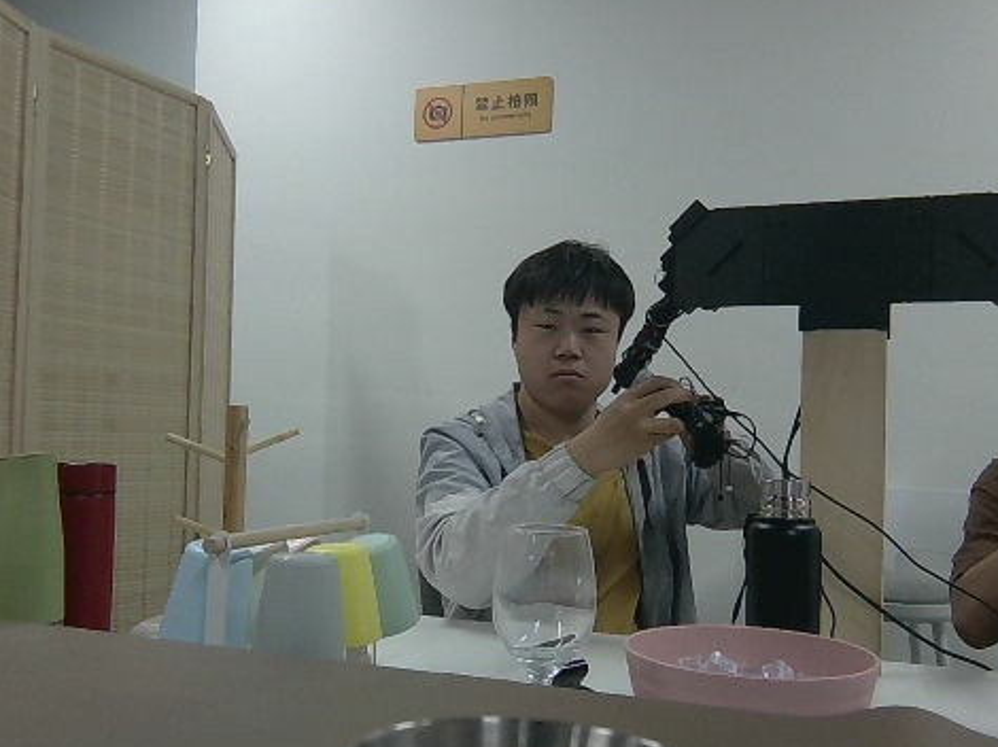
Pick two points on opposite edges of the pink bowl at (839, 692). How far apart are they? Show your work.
Physical size ≈ 17.9 cm
Edge pixels: (627, 656), (875, 681)
Size in pixels = √((875 − 627)² + (681 − 656)²) = 249 px
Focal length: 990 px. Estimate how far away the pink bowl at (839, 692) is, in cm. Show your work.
Distance = focal length × physical size / size in pixels = 990 × 17.9 / 249 = 71.2 cm
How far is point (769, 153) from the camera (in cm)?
246.9
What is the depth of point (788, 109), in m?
2.459
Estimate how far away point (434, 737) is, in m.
0.255
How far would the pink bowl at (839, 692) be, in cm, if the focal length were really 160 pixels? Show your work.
Distance = focal length × physical size / size in pixels = 160 × 17.9 / 249 = 11.5 cm
